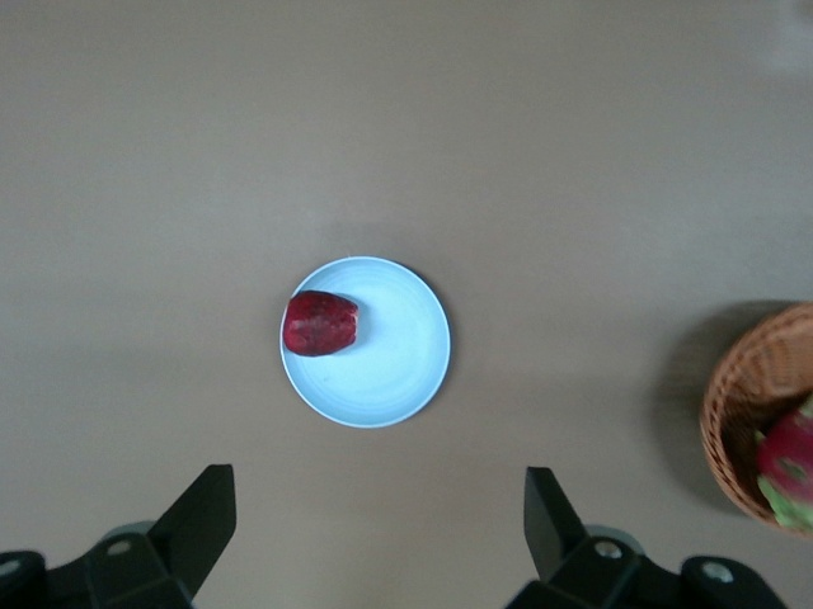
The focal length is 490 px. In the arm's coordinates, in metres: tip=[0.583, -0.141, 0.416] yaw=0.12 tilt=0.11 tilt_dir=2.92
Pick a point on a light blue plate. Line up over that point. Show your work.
Light blue plate: pixel (374, 383)
Going straight down, the gripper lands at: (438, 345)
Gap right in the image ≈ -0.077 m
Gap up in the image ≈ -0.047 m
Image right, in the arm's axes = (cos(yaw), sin(yaw)) = (cos(0.12), sin(0.12)) = (0.993, 0.120)
Image up, in the arm's axes = (-sin(yaw), cos(yaw)) = (-0.120, 0.993)
Move = gap right * image right + gap up * image up = -0.077 * (0.993, 0.120) + (-0.047) * (-0.120, 0.993) = (-0.071, -0.056) m
Target = tip + move = (0.583, -0.141) + (-0.071, -0.056) = (0.512, -0.197) m
Length of the move = sqrt((-0.071)^2 + (-0.056)^2) = 0.090 m
Lined up before the move (within 0.02 m)? 0.090 >= 0.02, so no
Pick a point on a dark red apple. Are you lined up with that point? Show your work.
Dark red apple: pixel (320, 322)
Going straight down, the gripper lands at: (438, 345)
Gap right in the image ≈ -0.123 m
Gap up in the image ≈ 0.031 m
Image right, in the arm's axes = (cos(yaw), sin(yaw)) = (cos(0.12), sin(0.12)) = (0.993, 0.120)
Image up, in the arm's axes = (-sin(yaw), cos(yaw)) = (-0.120, 0.993)
Move = gap right * image right + gap up * image up = -0.123 * (0.993, 0.120) + 0.031 * (-0.120, 0.993) = (-0.126, 0.016) m
Target = tip + move = (0.583, -0.141) + (-0.126, 0.016) = (0.457, -0.125) m
Length of the move = sqrt((-0.126)^2 + 0.016^2) = 0.127 m
Lined up (within 0.02 m)? 0.127 >= 0.02, so no
